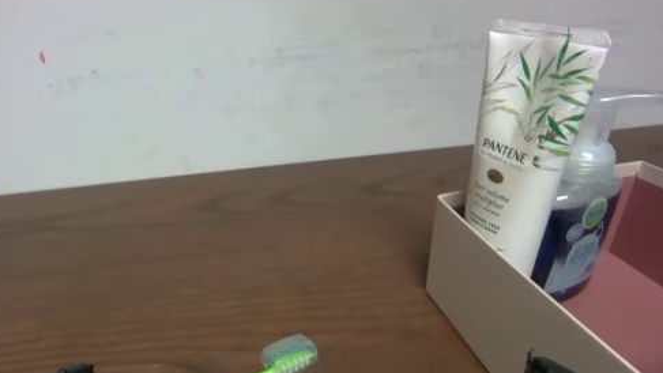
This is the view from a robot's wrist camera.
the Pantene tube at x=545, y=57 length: 0.129 metres
